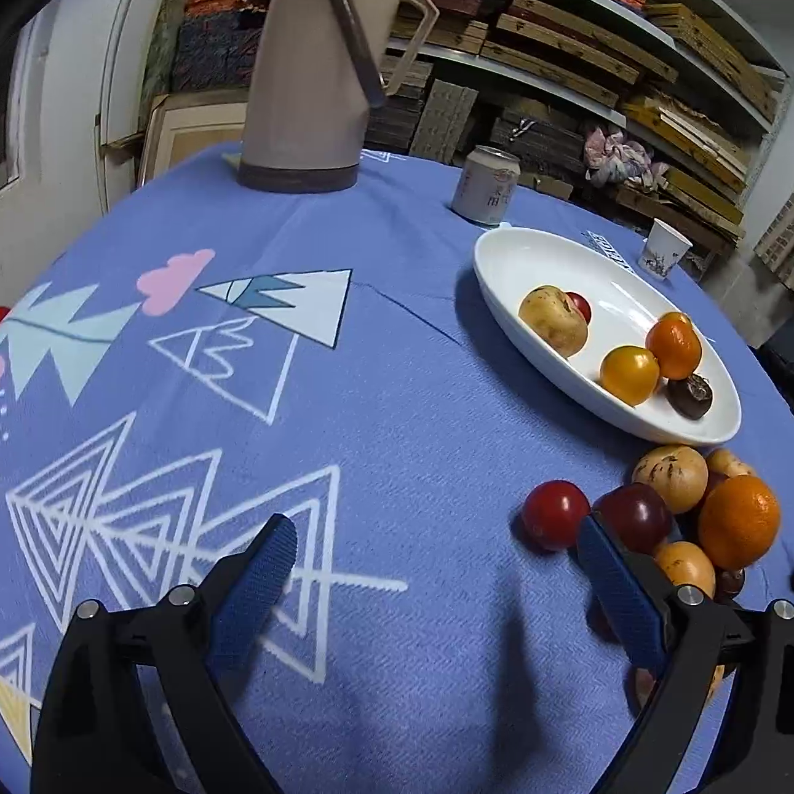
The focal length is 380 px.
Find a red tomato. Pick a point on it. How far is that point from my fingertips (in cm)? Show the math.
Where the fingertips would meet: pixel (437, 511), depth ≈ 13.1 cm
Red tomato: pixel (553, 512), depth ≈ 14.4 cm
Forward = object depth - fingertip depth = 14.4 - 13.1 = 1.3 cm
Right of the fingertips ≈ 4.7 cm
Down from the fingertips ≈ 0.5 cm
Straight-line distance = √(forward² + right² + down²) = √(1.3² + 4.7² + 0.5²) = 4.9 cm
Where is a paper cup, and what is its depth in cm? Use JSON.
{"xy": [666, 245], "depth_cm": 45.8}
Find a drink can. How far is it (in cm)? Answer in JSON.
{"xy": [489, 179], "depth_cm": 35.8}
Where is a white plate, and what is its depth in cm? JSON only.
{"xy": [516, 262], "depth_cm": 30.9}
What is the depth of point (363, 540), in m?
0.138
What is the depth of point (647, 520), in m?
0.138
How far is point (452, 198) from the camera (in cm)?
43.8
